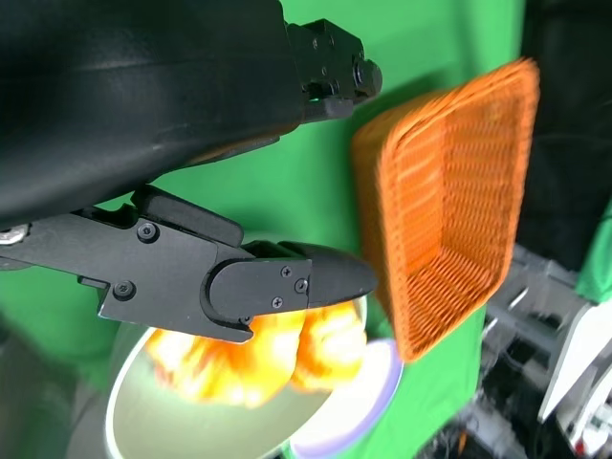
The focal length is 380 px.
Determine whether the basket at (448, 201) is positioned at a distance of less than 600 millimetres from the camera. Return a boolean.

True

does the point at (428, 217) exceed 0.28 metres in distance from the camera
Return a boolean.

True

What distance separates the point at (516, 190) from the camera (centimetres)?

41.2

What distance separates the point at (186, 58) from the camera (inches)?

2.9

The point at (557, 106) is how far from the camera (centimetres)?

77.9

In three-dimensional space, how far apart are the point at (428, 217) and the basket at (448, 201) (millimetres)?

33

